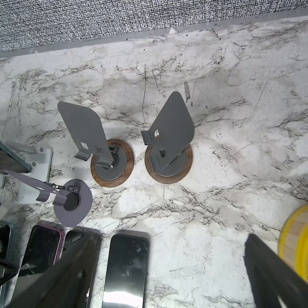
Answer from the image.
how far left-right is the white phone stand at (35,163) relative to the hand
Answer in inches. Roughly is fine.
11 in left to line up with the white phone stand at (35,163).
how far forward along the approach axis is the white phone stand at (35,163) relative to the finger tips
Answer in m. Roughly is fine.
0.24 m ahead.
